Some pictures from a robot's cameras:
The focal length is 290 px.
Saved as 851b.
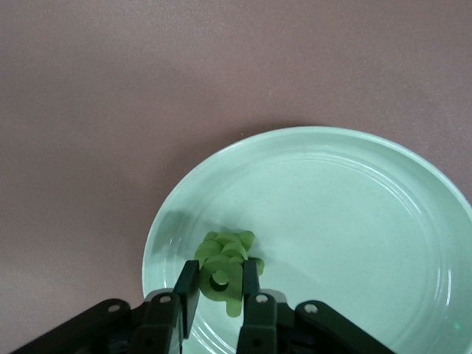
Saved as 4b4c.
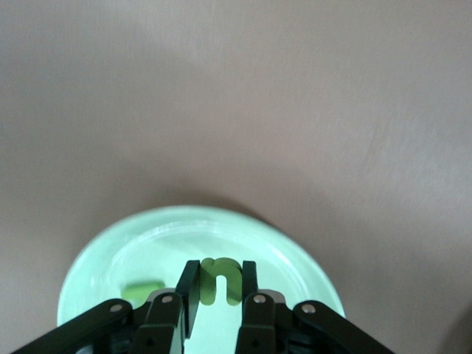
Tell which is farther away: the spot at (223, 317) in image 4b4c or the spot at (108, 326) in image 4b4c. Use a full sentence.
Of the spot at (223, 317) in image 4b4c and the spot at (108, 326) in image 4b4c, the one with the larger depth is the spot at (223, 317) in image 4b4c.

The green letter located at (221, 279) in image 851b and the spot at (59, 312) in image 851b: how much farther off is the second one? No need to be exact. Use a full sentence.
Measured from the camera, the spot at (59, 312) in image 851b sits behind the green letter located at (221, 279) in image 851b by 6 cm.

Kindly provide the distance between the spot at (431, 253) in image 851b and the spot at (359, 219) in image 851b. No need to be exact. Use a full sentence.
The straight-line distance between the spot at (431, 253) in image 851b and the spot at (359, 219) in image 851b is 5 cm.

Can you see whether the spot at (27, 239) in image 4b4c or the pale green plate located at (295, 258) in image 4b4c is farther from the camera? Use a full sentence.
In terms of distance to the camera, between the spot at (27, 239) in image 4b4c and the pale green plate located at (295, 258) in image 4b4c the larger belongs to the spot at (27, 239) in image 4b4c.

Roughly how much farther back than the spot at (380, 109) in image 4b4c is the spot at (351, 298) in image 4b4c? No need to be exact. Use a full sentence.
The spot at (351, 298) in image 4b4c sits deeper in the scene than the spot at (380, 109) in image 4b4c, by 3 cm.

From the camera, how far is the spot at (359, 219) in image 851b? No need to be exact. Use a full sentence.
The spot at (359, 219) in image 851b lies at roughly 18 cm from the camera.

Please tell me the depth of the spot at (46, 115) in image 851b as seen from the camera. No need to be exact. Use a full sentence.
The range from the camera to the spot at (46, 115) in image 851b is 19 cm.

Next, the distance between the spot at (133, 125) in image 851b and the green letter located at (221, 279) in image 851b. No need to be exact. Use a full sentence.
The distance separating the spot at (133, 125) in image 851b and the green letter located at (221, 279) in image 851b is roughly 11 cm.

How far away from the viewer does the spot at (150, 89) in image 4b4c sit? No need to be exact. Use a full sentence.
The spot at (150, 89) in image 4b4c appears at a camera distance of 18 cm.

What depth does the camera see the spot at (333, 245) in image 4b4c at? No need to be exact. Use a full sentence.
The spot at (333, 245) in image 4b4c lies at roughly 20 cm from the camera.

